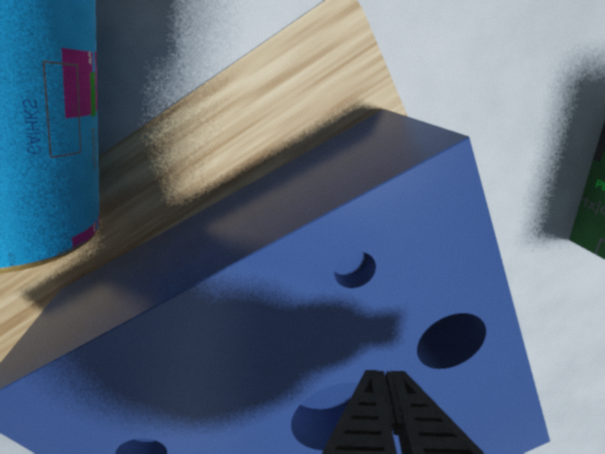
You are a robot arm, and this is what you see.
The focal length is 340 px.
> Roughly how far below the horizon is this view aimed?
63°
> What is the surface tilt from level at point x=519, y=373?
0°
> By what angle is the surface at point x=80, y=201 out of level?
75°
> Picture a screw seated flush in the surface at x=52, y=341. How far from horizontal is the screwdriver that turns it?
0°
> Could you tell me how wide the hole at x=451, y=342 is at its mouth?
3.4 centimetres
